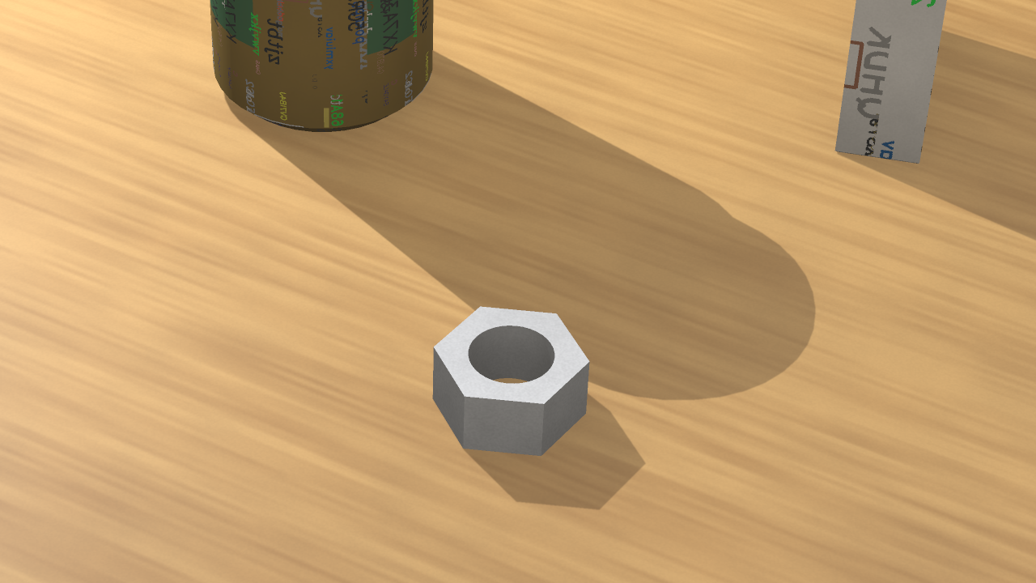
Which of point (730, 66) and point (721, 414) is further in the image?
point (730, 66)

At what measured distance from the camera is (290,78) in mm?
833

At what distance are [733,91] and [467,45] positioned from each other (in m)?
0.092

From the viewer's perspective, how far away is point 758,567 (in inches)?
28.04

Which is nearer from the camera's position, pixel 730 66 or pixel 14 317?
pixel 14 317

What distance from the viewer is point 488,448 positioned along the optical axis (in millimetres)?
742

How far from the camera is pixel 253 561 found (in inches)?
27.86

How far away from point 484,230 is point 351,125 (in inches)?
2.44

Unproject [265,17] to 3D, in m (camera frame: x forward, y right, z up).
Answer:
(0.821, -0.079, 0.086)

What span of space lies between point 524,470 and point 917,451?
11.3 centimetres

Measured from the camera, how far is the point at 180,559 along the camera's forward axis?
70.7cm

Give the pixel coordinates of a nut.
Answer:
[507,405]

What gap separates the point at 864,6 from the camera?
0.816 meters

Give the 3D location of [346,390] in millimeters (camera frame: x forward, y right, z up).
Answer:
(760, -50, -29)

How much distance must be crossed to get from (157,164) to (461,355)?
14.9 cm

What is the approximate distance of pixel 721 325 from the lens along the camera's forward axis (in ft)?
2.582

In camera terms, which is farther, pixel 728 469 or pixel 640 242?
pixel 640 242

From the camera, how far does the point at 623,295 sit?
79.6 cm
